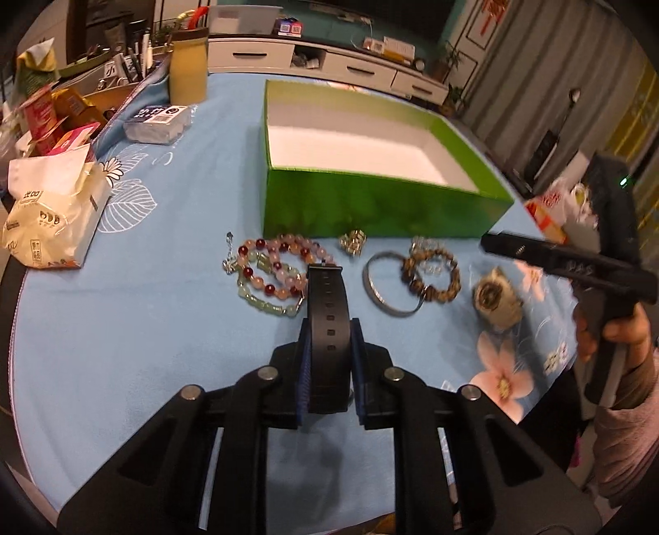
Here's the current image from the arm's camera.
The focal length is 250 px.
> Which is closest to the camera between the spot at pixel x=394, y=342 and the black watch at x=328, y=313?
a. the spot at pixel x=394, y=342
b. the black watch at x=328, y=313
b. the black watch at x=328, y=313
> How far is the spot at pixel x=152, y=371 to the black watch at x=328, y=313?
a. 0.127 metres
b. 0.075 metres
a. 0.127 metres
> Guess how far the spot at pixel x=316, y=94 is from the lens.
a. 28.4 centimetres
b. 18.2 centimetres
a. 28.4 centimetres
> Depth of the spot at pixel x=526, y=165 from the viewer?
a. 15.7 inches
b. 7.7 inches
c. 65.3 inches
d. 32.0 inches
c. 65.3 inches
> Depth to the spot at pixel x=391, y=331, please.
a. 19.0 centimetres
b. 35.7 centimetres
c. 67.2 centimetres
a. 19.0 centimetres
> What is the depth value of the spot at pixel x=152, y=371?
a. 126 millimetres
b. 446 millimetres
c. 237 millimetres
a. 126 millimetres
